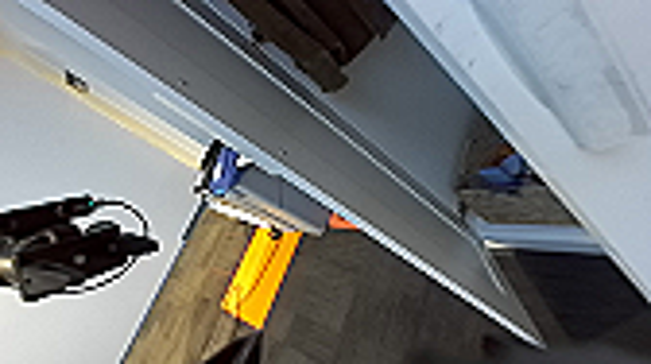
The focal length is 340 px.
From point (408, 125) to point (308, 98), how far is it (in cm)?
37.6

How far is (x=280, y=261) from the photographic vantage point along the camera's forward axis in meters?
2.060

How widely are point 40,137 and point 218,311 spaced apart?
148.2 centimetres

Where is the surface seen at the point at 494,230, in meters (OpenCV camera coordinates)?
(0.570, 0.145, 1.081)

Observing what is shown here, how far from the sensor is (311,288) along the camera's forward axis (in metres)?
1.707

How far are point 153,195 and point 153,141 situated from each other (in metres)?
0.340

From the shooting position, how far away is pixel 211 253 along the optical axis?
117.06 inches

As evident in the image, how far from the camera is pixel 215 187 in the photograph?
5.601 ft

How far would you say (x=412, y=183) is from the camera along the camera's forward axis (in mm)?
961

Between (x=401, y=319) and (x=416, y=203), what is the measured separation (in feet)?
1.949

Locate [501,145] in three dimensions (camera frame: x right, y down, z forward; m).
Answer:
(0.623, -0.134, 1.132)

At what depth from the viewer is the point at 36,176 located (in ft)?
5.930

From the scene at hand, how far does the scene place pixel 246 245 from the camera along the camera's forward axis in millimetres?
2537

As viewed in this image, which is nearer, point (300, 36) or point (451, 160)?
point (300, 36)

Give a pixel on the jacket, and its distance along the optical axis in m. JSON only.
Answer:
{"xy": [300, 36], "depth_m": 0.617}

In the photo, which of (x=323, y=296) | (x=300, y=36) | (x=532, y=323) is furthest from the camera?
(x=323, y=296)

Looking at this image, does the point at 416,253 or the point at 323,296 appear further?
the point at 323,296

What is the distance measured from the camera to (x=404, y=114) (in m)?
0.998
